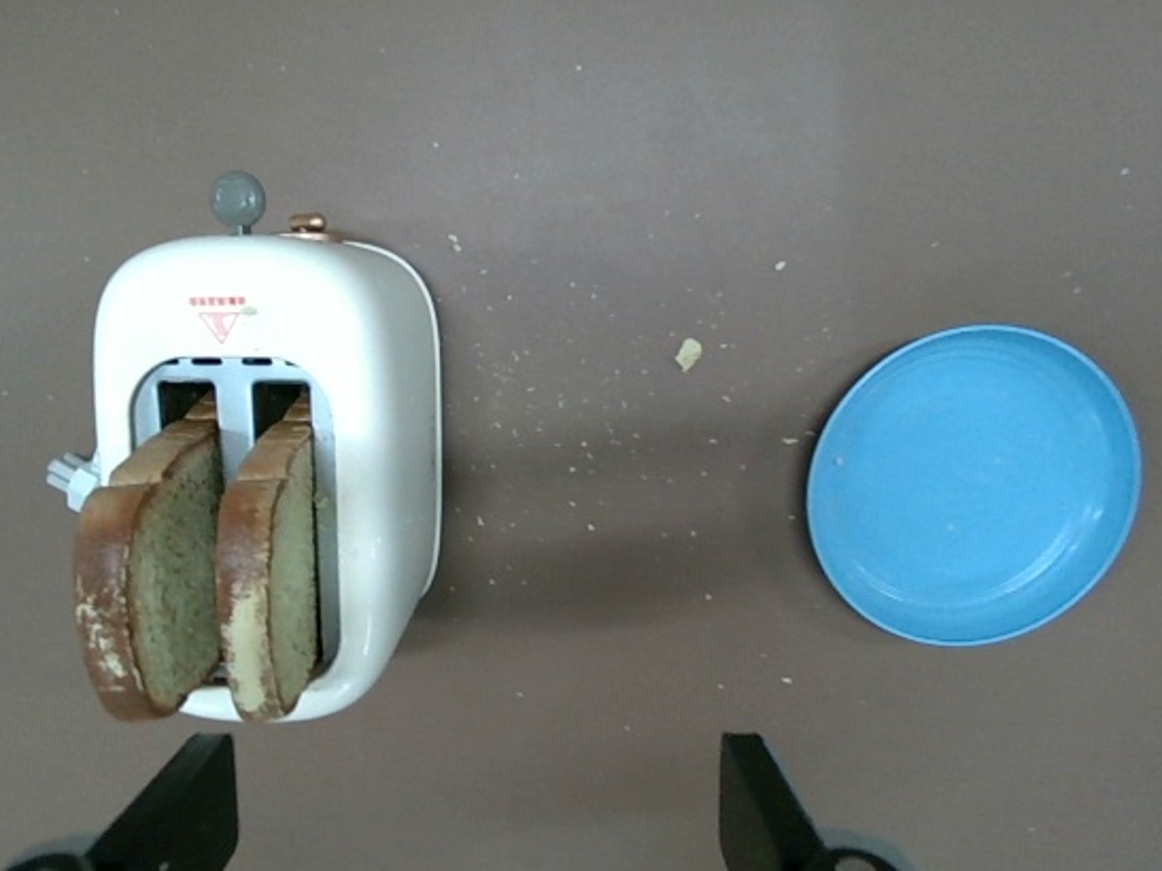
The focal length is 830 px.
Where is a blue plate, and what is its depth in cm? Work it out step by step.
Location: (976, 474)
Edges: (854, 605), (1093, 366)
Size in the image = sqrt((1093 - 854)^2 + (605 - 366)^2) = 338 px
Actual size ≈ 19.8 cm
Depth = focal length * actual size / size in the image = 830 * 19.8 / 338 = 48.6 cm
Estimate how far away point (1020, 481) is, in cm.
50.7
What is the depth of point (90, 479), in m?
0.494
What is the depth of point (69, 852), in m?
0.108
